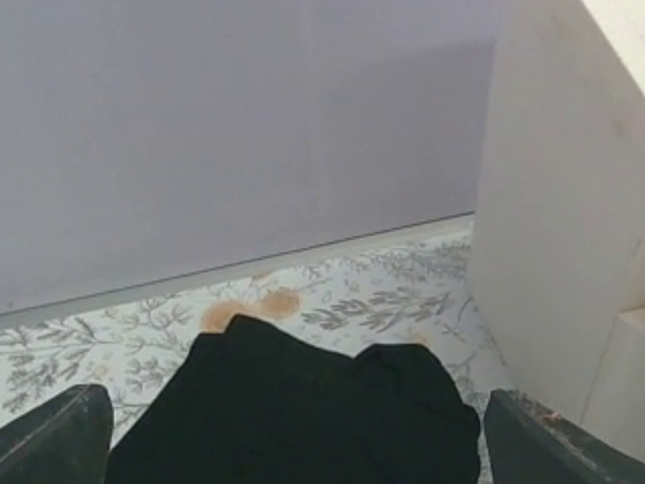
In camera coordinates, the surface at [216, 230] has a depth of 24.3 inches.
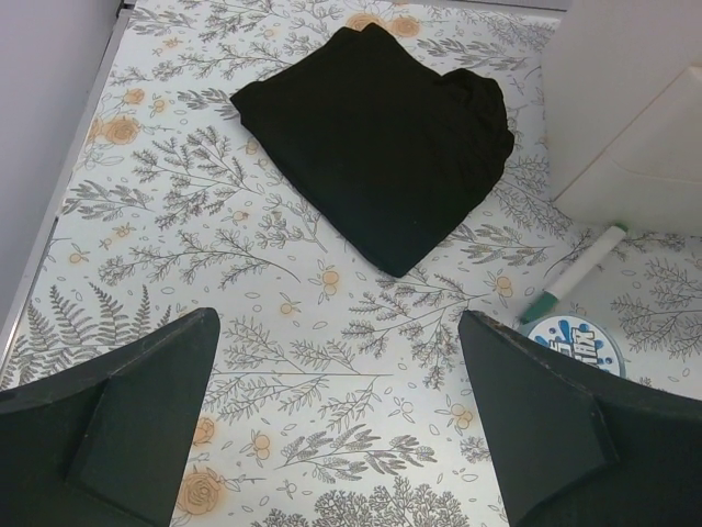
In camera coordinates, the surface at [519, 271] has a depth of 13.7 inches.
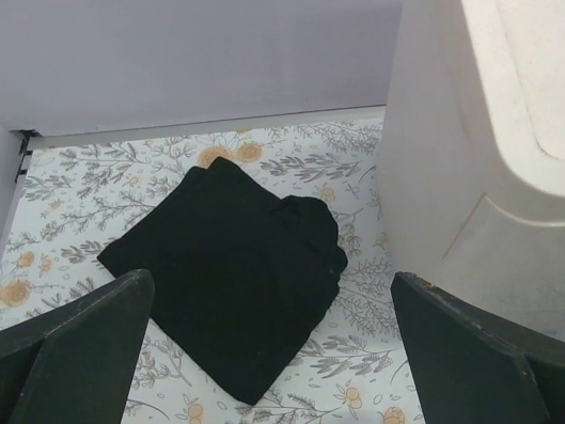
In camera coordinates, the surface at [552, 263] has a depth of 8.1 inches.
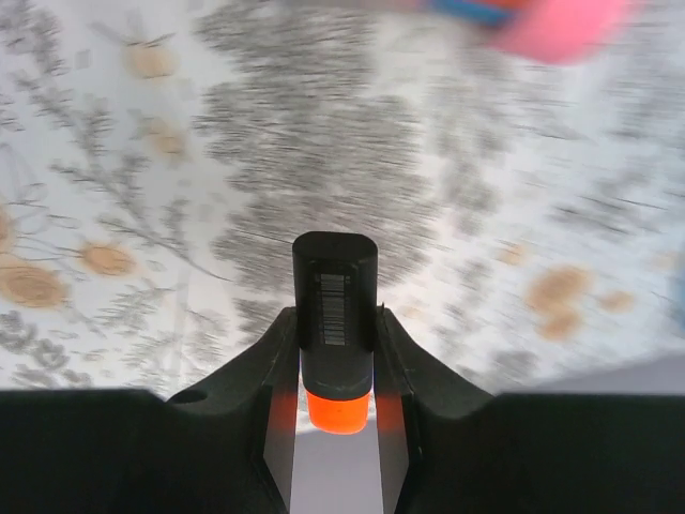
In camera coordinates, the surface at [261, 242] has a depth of 7.8 inches.
